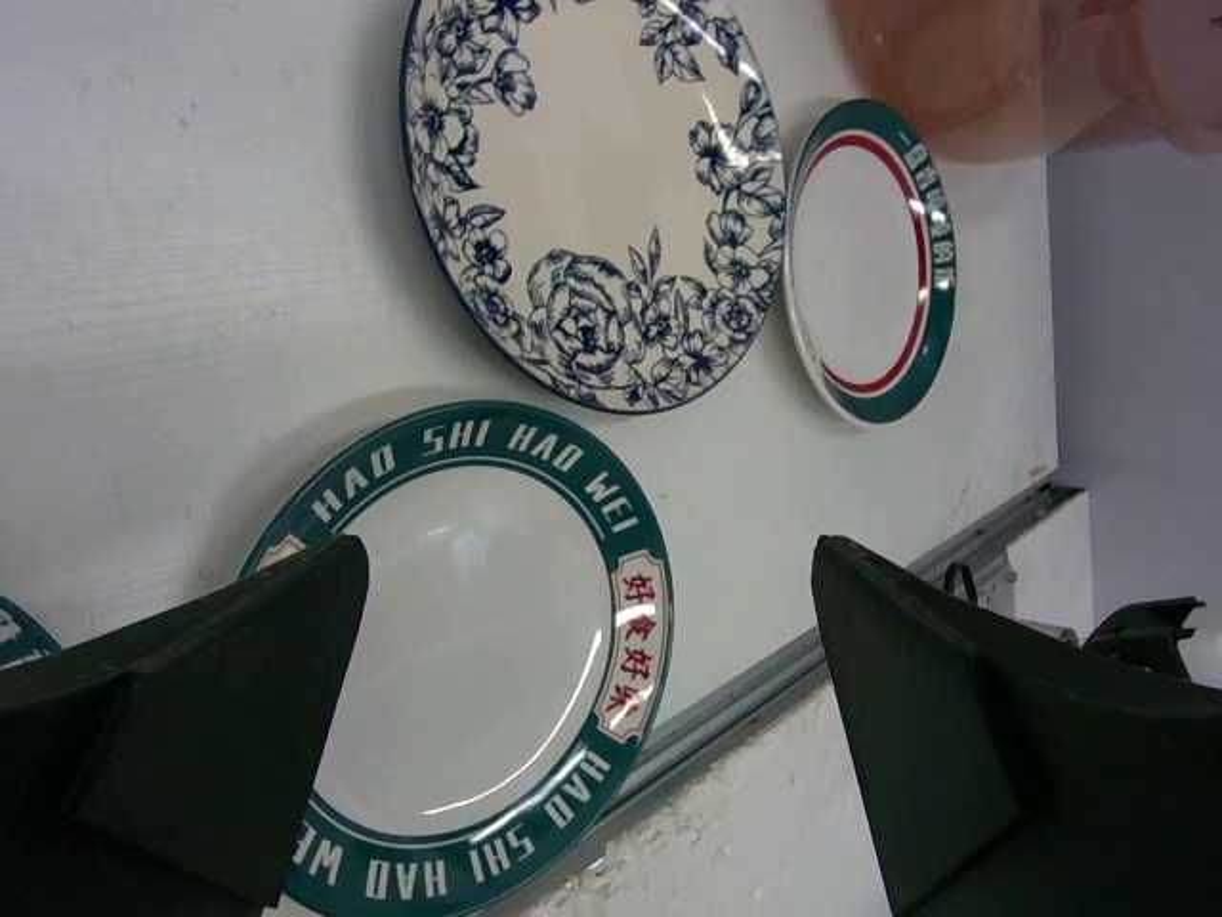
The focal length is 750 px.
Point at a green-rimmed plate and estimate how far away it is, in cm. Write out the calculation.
Location: (871, 262)
Edge pixels: (871, 100), (871, 425)
Apparent size = 425 - 100 = 325 px
Physical size ≈ 19.5 cm
Depth = focal length * physical size / apparent size = 750 * 19.5 / 325 = 45.0 cm
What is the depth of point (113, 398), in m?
0.219
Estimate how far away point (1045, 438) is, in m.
0.704
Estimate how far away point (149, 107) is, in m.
0.221
